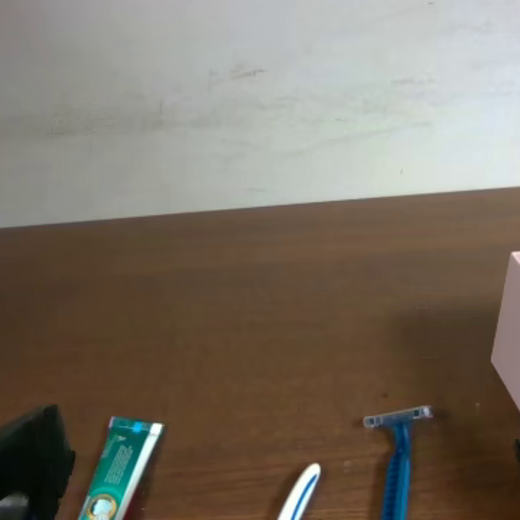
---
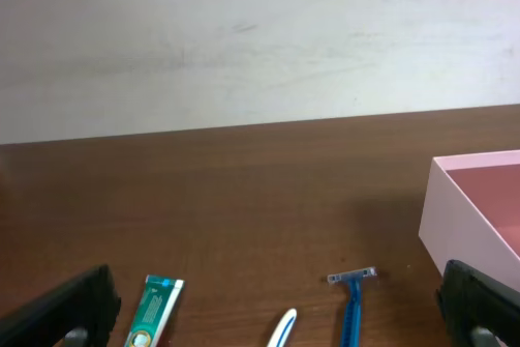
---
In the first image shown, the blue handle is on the right.
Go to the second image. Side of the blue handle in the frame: right.
